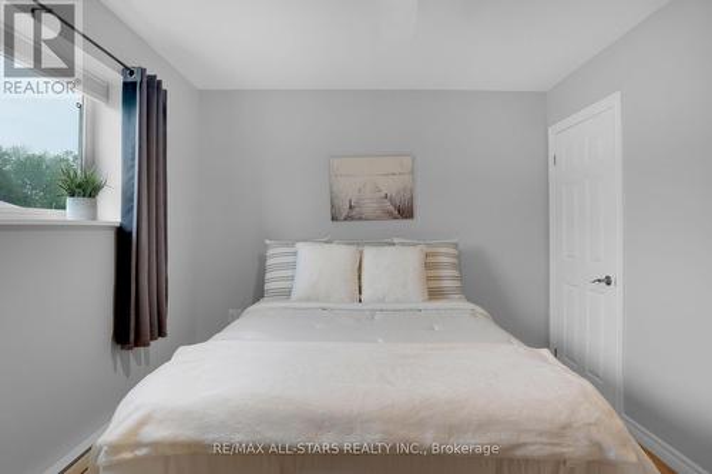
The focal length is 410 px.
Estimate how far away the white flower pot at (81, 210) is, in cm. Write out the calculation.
Edge pixels: (65, 209), (97, 209)
Physical size: about 16.1 cm
Apparent size = 97 - 65 = 32 px
Distance = focal length * physical size / apparent size = 410 * 16.1 / 32 = 206.3 cm
